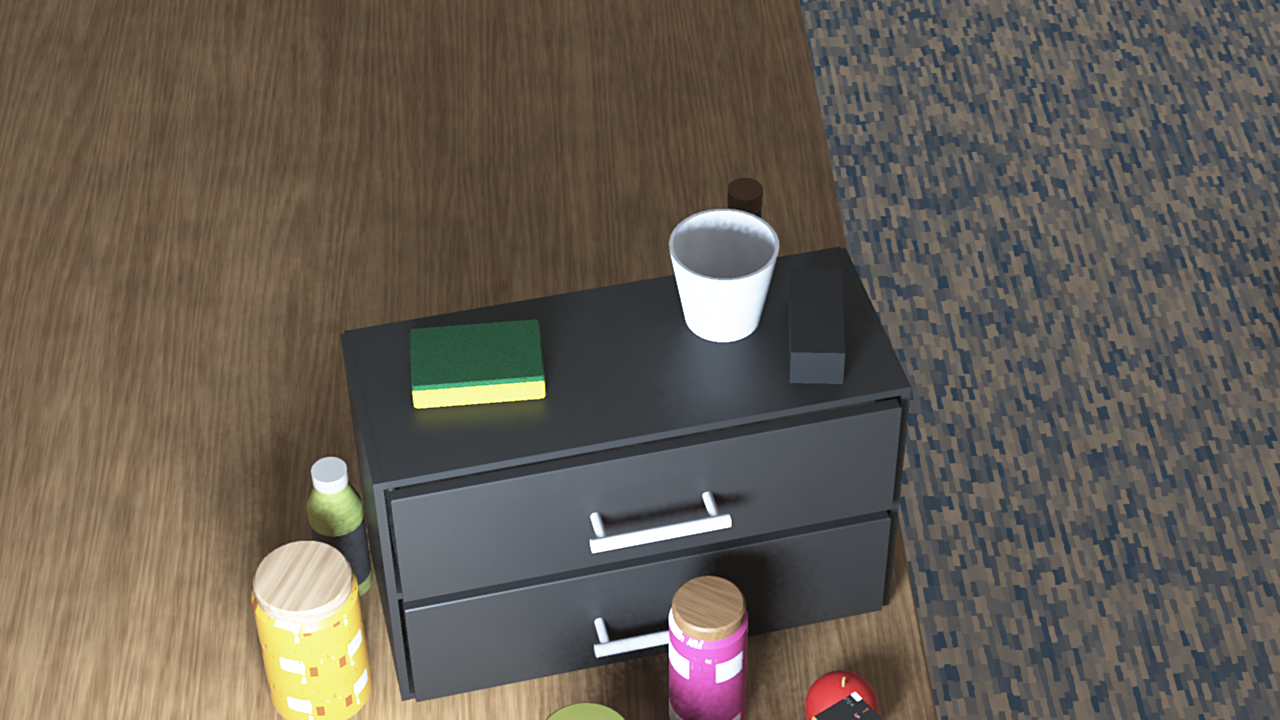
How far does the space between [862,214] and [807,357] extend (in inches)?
77.81

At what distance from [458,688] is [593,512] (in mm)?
222

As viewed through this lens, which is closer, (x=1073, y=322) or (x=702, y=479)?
(x=702, y=479)

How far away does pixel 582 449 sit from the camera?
5.796 feet

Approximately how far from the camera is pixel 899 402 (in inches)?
71.71

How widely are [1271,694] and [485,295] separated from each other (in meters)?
1.337

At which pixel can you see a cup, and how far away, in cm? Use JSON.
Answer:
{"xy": [723, 257], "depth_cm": 187.0}

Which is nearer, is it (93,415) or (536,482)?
(536,482)

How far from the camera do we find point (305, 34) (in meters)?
2.612

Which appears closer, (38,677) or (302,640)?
(302,640)

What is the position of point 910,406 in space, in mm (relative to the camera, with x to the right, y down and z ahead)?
(406, 70, 3419)

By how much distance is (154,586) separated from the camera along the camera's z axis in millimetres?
2017

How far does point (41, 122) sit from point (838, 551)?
1.096 meters

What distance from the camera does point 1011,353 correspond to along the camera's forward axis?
350.0cm

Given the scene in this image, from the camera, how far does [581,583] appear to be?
6.090ft

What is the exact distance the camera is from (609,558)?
1843 mm

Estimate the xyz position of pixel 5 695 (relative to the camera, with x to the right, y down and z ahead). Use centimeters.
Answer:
(-53.7, 28.4, 193.1)

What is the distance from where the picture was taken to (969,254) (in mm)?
3666
